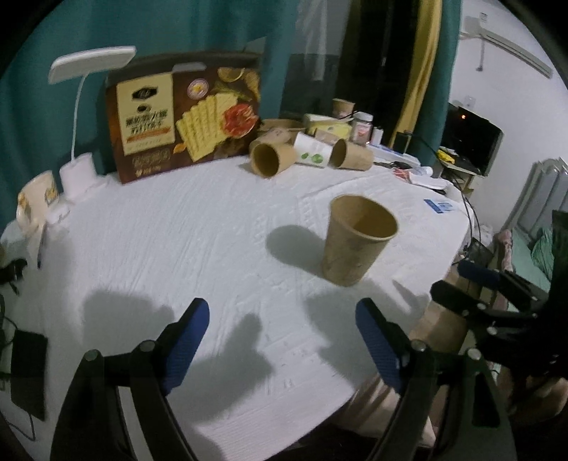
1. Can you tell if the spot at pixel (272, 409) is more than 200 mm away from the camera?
No
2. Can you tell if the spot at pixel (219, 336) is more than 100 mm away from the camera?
Yes
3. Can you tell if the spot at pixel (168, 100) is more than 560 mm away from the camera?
No
